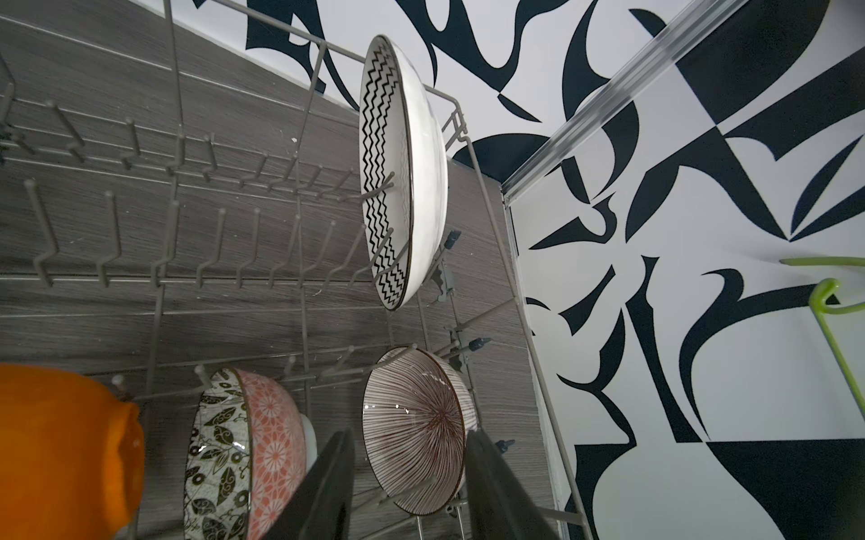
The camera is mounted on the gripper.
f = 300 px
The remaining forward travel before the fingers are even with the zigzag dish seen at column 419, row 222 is 0.117 metres.
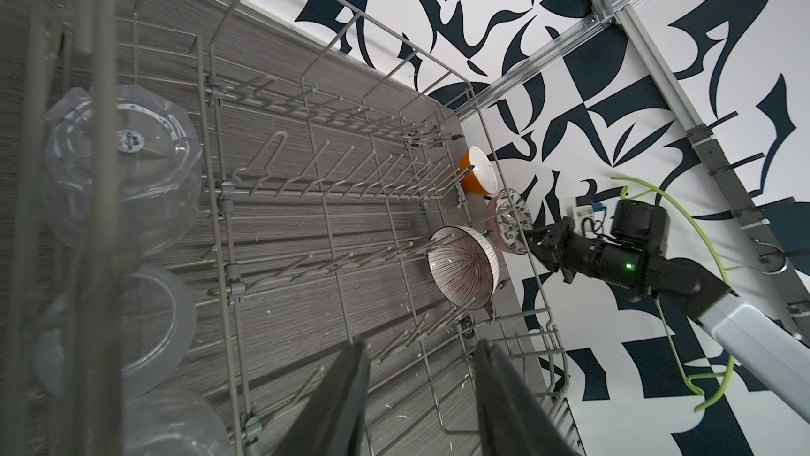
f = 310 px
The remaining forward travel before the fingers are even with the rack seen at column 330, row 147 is 0.385 metres.
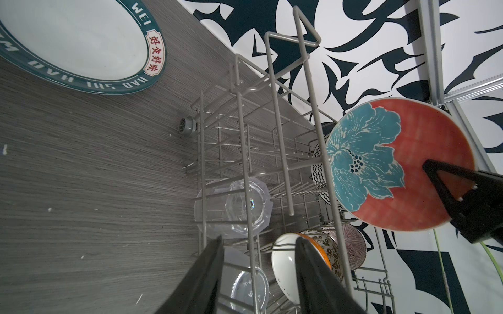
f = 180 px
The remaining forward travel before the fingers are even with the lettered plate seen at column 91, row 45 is 0.218 metres.
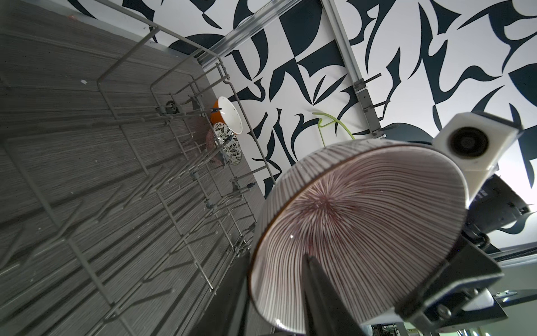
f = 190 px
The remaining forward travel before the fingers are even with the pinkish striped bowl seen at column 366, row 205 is 0.031 metres.
